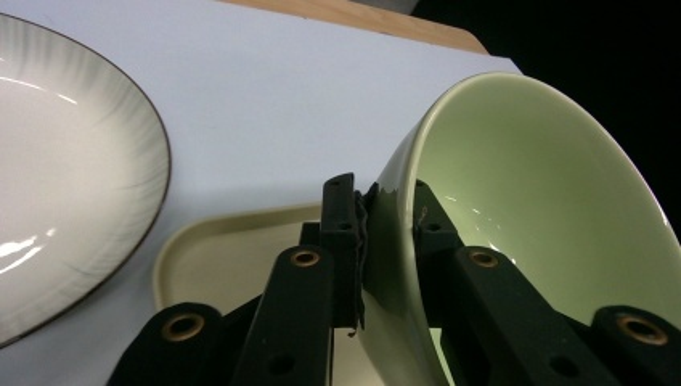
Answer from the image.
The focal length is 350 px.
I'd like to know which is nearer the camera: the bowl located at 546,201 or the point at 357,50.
the bowl located at 546,201
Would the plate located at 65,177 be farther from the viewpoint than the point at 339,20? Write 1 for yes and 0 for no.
0
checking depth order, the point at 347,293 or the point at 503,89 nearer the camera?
the point at 347,293
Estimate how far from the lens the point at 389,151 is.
0.312 m
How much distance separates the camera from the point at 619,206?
0.157 m
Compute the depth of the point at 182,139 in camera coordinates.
0.226 m
